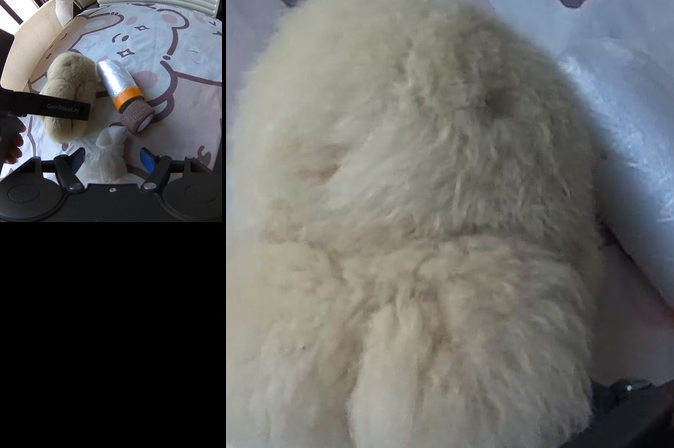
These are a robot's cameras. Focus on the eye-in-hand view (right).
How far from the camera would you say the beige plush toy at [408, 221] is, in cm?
9.8 centimetres
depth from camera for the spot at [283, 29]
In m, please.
0.107 metres
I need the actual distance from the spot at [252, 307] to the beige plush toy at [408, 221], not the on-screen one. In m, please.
0.033 metres
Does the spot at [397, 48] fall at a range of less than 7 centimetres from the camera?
no
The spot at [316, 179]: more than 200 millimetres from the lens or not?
no
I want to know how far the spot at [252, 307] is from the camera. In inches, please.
4.0 inches
